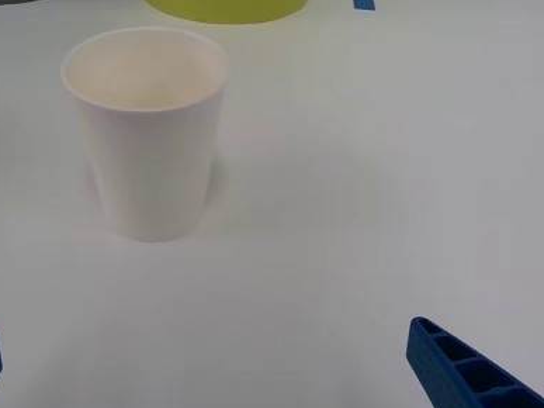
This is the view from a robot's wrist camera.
Edge to edge, how wide is the white paper cup? I need it in centimetres. 5.5
In the real world, how long is the white paper cup? I need it in centimetres. 9.9
